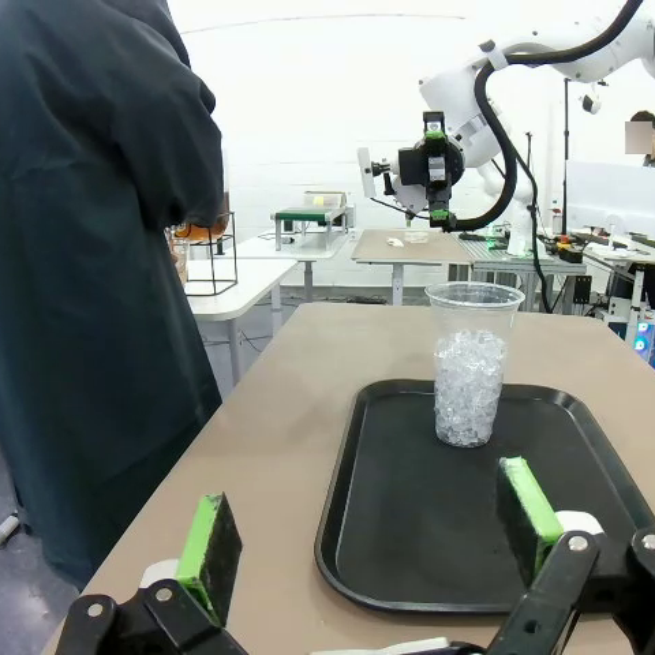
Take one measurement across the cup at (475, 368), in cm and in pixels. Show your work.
Physical span: about 16.0 cm
Opposite edges: (475, 283), (475, 446)
Apparent span = 446 - 283 = 163 px
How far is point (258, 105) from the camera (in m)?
3.54
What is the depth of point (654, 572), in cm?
7.8
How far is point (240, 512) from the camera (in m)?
0.37
